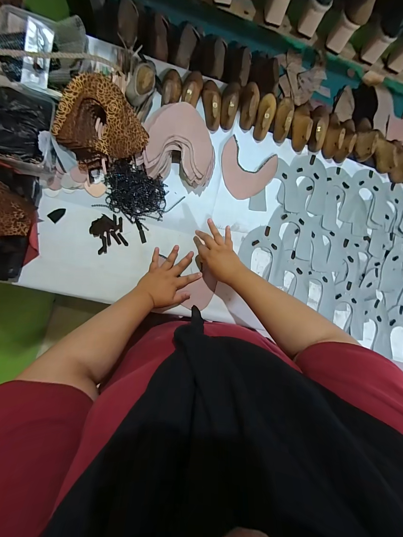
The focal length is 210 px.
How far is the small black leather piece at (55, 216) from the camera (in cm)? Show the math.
Opposite edges: (51, 221), (65, 208)
Physical size: about 4.7 cm
Apparent size = sqrt((65 - 51)^2 + (221 - 208)^2) = 19 px
Distance from the camera = focal length * physical size / apparent size = 210 * 4.7 / 19 = 51.9 cm
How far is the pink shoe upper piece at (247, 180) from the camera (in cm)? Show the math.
Opposite edges: (221, 153), (273, 178)
Physical size: about 16.6 cm
Apparent size = sqrt((273 - 221)^2 + (178 - 153)^2) = 58 px
Distance from the camera = focal length * physical size / apparent size = 210 * 16.6 / 58 = 60.1 cm
